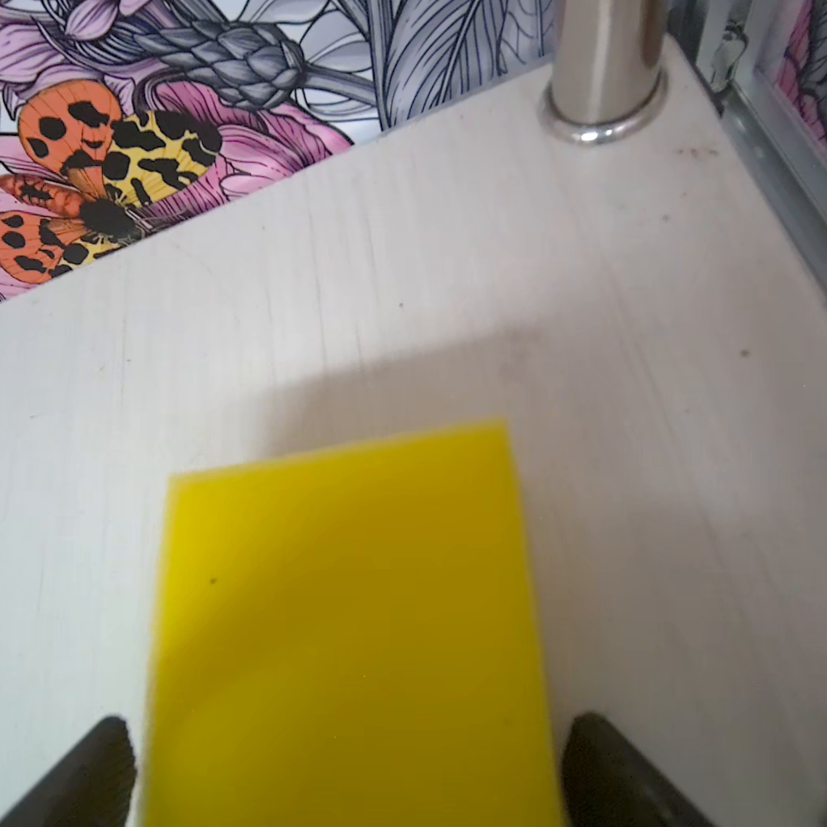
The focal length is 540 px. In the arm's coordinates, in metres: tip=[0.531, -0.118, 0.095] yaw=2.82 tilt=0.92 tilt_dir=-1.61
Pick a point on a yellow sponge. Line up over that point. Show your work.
Yellow sponge: pixel (342, 612)
Where the gripper would land: (353, 740)
Gap right in the picture ≈ 0.001 m
Gap up in the picture ≈ 0.018 m
Picture right, in the arm's axes = (cos(yaw), sin(yaw)) = (cos(2.82), sin(2.82)) = (-0.949, 0.316)
Picture up, in the arm's axes = (-sin(yaw), cos(yaw)) = (-0.316, -0.949)
Move = gap right × picture right + gap up × picture up = 0.001 × (-0.949, 0.316) + 0.018 × (-0.316, -0.949) = (-0.007, -0.017) m
New position = tip + move = (0.531, -0.118) + (-0.007, -0.017) = (0.524, -0.135) m
Length of the move = √((-0.007)² + (-0.017)²) = 0.018 m
Lined up before moving (within 0.02 m)? 0.018 < 0.02, so yes
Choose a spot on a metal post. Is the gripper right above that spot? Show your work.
Metal post: pixel (605, 31)
Where the gripper would land: (353, 740)
Gap right in the picture ≈ 0.065 m
Gap up in the picture ≈ 0.142 m
Picture right, in the arm's axes = (cos(yaw), sin(yaw)) = (cos(2.82), sin(2.82)) = (-0.949, 0.316)
Picture up, in the arm's axes = (-sin(yaw), cos(yaw)) = (-0.316, -0.949)
Move = gap right × picture right + gap up × picture up = 0.065 × (-0.949, 0.316) + 0.142 × (-0.316, -0.949) = (-0.107, -0.114) m
New position = tip + move = (0.531, -0.118) + (-0.107, -0.114) = (0.424, -0.232) m
Length of the move = √((-0.107)² + (-0.114)²) = 0.156 m
Lined up (within 0.02 m)? 0.156 ≥ 0.02, so no
